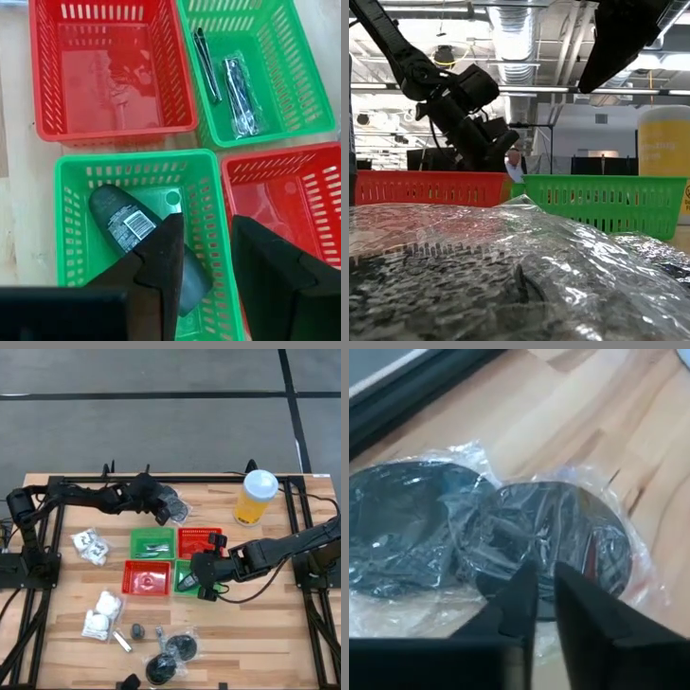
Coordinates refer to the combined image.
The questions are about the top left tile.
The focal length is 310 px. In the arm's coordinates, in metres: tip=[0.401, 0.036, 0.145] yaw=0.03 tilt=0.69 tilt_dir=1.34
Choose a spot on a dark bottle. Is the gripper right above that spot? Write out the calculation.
Dark bottle: at (123, 223)
Where the gripper would land: (152, 248)
Offset right in the picture ≈ -0.027 m
Offset up in the picture ≈ 0.017 m
Picture right, in the arm's axes = (cos(yaw), sin(yaw)) = (cos(0.03), sin(0.03)) = (1.000, 0.030)
Picture up, in the arm's axes = (-sin(yaw), cos(yaw)) = (-0.030, 1.000)
Move = offset right × picture right + offset up × picture up = -0.027 × (1.000, 0.030) + 0.017 × (-0.030, 1.000) = (-0.028, 0.016) m
Goal = tip + move = (0.401, 0.036) + (-0.028, 0.016) = (0.373, 0.052) m
Length of the move = √((-0.028)² + 0.016²) = 0.032 m
Lined up (within 0.02 m)? 0.032 ≥ 0.02, so no
